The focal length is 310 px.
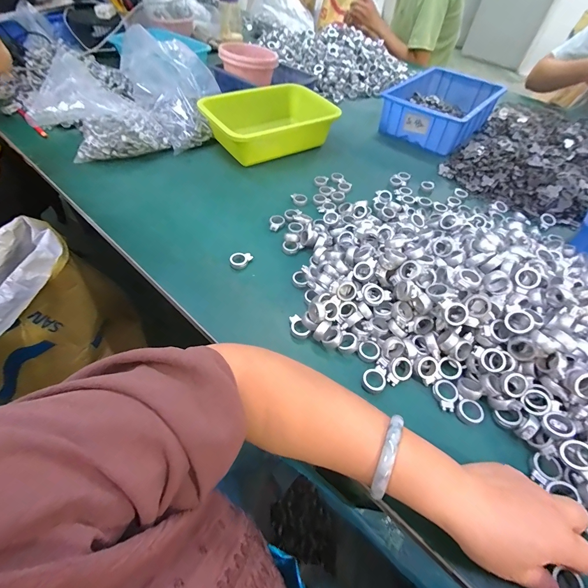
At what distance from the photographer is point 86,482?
0.141 metres

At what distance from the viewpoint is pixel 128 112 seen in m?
0.585

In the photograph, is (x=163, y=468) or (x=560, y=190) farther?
(x=560, y=190)

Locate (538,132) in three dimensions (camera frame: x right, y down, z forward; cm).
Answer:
(61.1, -40.4, 76.4)

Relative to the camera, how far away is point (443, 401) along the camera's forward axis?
1.102 ft

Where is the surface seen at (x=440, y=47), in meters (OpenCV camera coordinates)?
(0.548, -0.923, 1.145)

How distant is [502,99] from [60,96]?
3.670 feet

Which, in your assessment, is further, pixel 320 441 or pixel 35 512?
pixel 320 441

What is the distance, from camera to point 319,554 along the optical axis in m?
0.787

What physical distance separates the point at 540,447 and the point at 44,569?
0.389m

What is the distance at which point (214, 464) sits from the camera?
0.654ft

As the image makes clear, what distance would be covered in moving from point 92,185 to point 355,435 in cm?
62.3

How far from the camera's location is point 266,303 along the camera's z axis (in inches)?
16.33

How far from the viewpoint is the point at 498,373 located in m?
0.334

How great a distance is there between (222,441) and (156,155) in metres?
0.623

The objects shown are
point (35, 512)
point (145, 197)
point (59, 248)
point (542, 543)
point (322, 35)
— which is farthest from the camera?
point (322, 35)

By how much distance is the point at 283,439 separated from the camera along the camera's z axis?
246 millimetres

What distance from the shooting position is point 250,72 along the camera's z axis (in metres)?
0.777

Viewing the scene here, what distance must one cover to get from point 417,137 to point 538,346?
1.876ft

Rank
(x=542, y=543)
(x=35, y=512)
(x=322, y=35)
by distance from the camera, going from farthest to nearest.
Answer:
(x=322, y=35)
(x=542, y=543)
(x=35, y=512)

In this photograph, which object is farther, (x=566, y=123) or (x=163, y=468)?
(x=566, y=123)

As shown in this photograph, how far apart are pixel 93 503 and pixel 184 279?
1.077ft

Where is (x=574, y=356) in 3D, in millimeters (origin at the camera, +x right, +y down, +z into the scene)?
(284, 64, 310)
